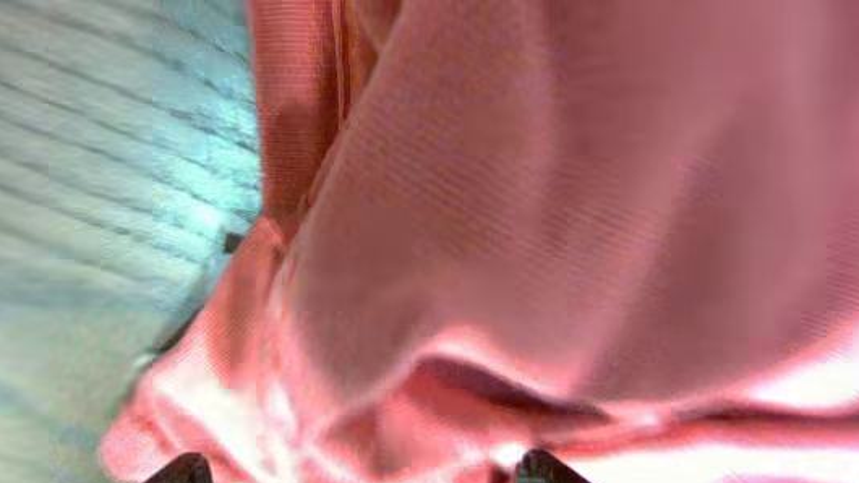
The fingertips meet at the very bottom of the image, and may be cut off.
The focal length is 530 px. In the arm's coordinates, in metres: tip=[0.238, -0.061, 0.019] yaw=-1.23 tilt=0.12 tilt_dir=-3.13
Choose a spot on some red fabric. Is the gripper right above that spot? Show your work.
Red fabric: at (551, 265)
Where the gripper would land: (362, 411)
Offset right in the picture: about 0.032 m
Offset up in the picture: about 0.035 m
Picture right, in the arm's axes = (cos(yaw), sin(yaw)) = (cos(-1.23), sin(-1.23)) = (0.334, -0.942)
Picture up, in the arm's axes = (-sin(yaw), cos(yaw)) = (0.942, 0.334)
Move = offset right * picture right + offset up * picture up = 0.032 * (0.334, -0.942) + 0.035 * (0.942, 0.334) = (0.044, -0.018) m
Goal = tip + move = (0.238, -0.061) + (0.044, -0.018) = (0.282, -0.079) m
Length of the move = sqrt(0.044^2 + (-0.018)^2) = 0.048 m
Lined up (within 0.02 m)? 0.048 >= 0.02, so no
